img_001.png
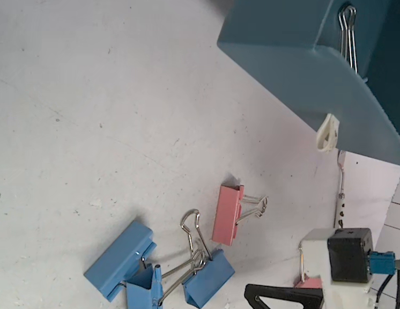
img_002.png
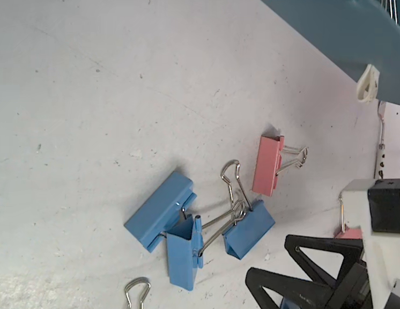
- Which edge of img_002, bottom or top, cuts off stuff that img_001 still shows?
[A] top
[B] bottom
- [A] top
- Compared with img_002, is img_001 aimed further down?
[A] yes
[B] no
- [B] no
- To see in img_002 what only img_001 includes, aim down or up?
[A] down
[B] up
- [B] up
